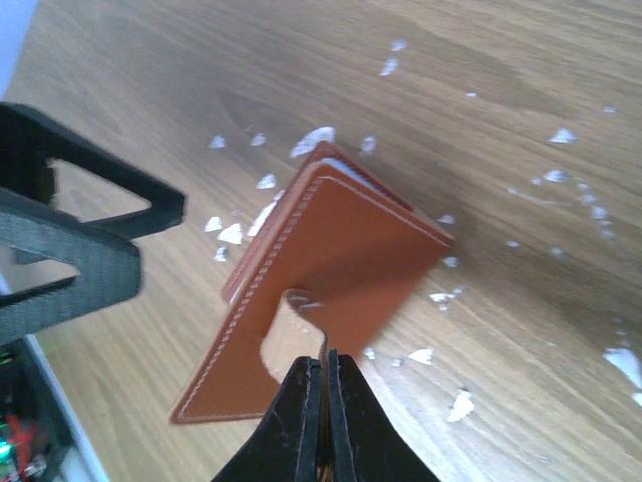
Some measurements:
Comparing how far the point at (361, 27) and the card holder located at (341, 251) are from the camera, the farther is the point at (361, 27).
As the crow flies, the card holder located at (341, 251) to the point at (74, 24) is 394 mm.
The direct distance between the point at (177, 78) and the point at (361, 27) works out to 144 mm.
